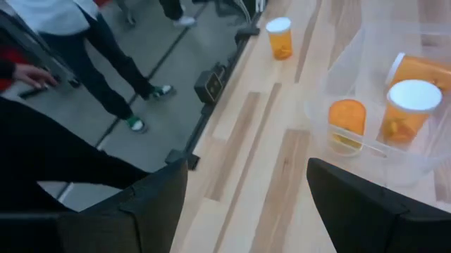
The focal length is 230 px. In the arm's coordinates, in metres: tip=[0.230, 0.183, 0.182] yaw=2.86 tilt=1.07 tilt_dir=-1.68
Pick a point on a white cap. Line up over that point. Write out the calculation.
White cap: pixel (414, 95)
Where the gripper would land: (289, 251)
Offset right in the image ≈ 0.159 m
Offset up in the image ≈ 0.124 m
Image right, in the arm's axes = (cos(yaw), sin(yaw)) = (cos(2.86), sin(2.86)) = (-0.961, 0.278)
Image up, in the arm's axes = (-sin(yaw), cos(yaw)) = (-0.278, -0.961)
Move = offset right * image right + offset up * image up = 0.159 * (-0.961, 0.278) + 0.124 * (-0.278, -0.961) = (-0.187, -0.075) m
New position = tip + move = (0.230, 0.183) + (-0.187, -0.075) = (0.043, 0.108) m
Length of the move = sqrt((-0.187)^2 + (-0.075)^2) = 0.201 m
Already lined up (within 0.02 m)? 0.201 >= 0.02, so no
